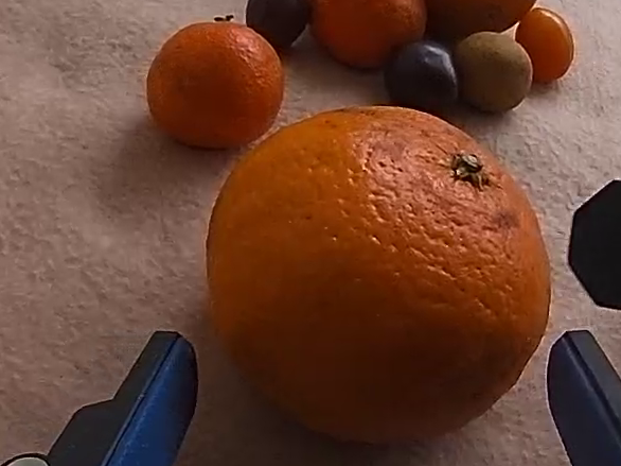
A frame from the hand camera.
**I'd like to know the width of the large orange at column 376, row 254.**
That'd be about 2.6 inches.

